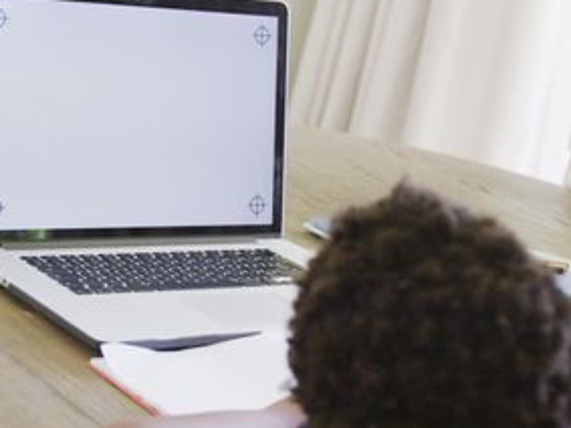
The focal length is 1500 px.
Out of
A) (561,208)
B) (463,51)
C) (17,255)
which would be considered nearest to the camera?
(17,255)

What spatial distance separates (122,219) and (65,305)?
0.19 m

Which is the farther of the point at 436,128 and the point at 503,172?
the point at 436,128

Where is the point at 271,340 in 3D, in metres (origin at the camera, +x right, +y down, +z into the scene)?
(-0.01, 0.10, 1.14)

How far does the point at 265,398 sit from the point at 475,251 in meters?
0.48

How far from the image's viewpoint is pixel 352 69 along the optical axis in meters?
3.62

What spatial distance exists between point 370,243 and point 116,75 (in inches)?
31.2

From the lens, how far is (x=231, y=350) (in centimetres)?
111

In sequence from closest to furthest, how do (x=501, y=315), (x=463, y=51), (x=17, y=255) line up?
(x=501, y=315), (x=17, y=255), (x=463, y=51)

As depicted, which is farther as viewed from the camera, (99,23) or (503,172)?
(503,172)

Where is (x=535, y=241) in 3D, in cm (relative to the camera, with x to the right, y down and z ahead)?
(27, 3, 160)

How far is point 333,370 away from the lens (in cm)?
58

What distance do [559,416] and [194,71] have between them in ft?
2.86

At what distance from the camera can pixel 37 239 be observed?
1.30 metres

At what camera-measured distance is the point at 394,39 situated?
351 centimetres

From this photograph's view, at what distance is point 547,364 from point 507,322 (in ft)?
0.08

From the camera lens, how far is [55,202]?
4.29 feet

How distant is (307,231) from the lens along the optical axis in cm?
150

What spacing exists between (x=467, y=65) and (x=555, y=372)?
2.90 m

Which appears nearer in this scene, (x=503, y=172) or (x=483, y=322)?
(x=483, y=322)

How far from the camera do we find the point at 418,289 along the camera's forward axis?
0.56 m

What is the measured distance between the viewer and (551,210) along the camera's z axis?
178 centimetres

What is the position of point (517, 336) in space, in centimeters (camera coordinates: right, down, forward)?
(9, 5, 55)
